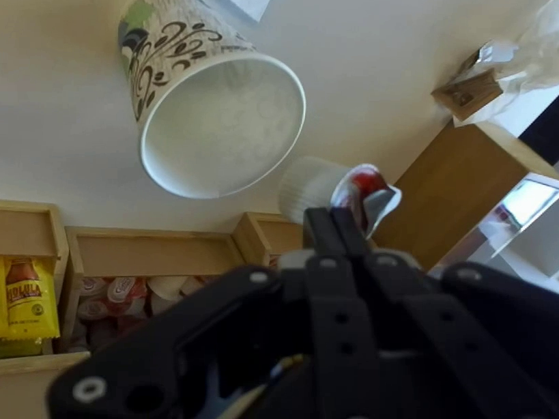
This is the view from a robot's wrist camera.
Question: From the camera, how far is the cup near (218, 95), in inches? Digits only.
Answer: 12.6

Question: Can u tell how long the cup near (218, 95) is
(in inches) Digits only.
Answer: 4.7

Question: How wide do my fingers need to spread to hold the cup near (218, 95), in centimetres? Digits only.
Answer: 7.9

